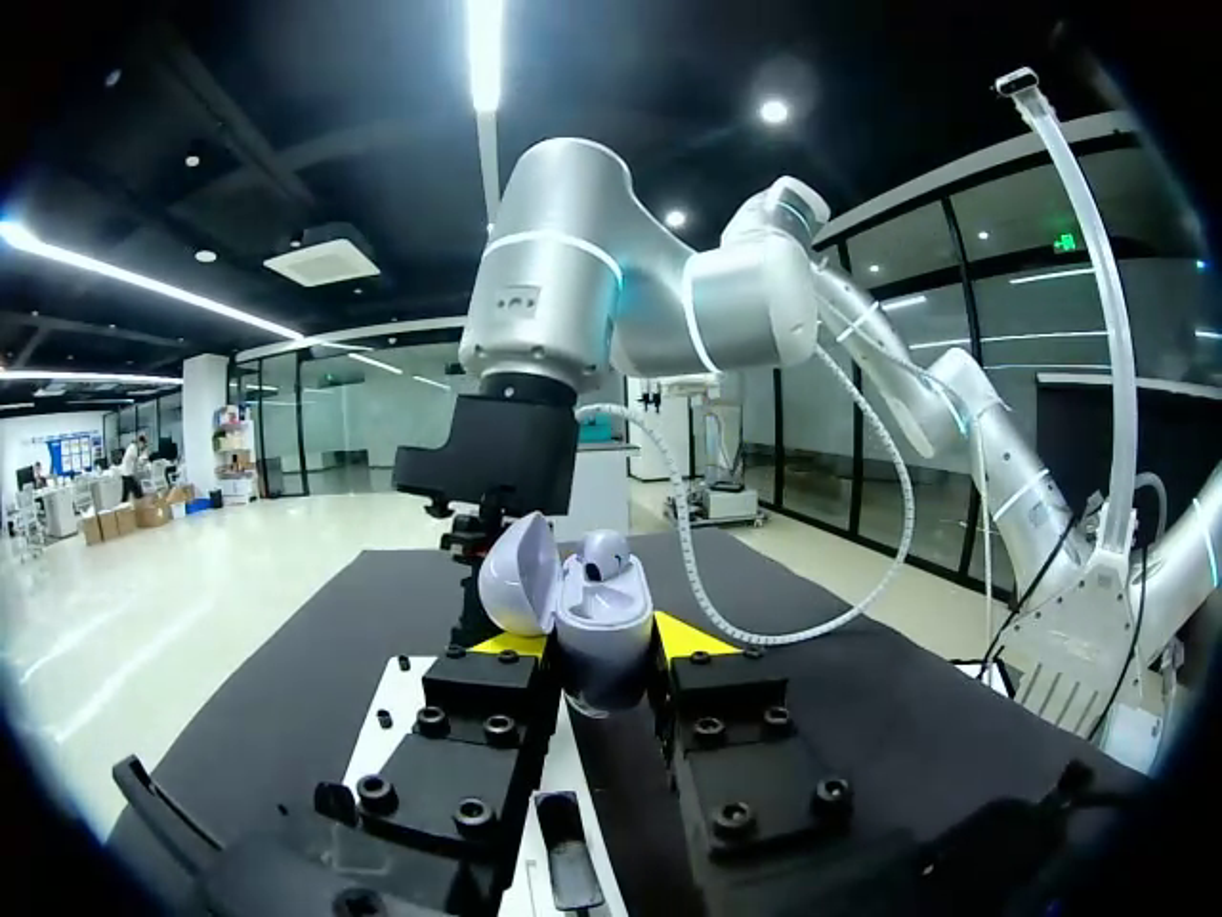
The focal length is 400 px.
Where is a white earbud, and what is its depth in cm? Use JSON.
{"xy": [604, 549], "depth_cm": 11.1}
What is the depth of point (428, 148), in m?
1.744
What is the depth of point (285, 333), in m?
3.668
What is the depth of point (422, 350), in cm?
470.3
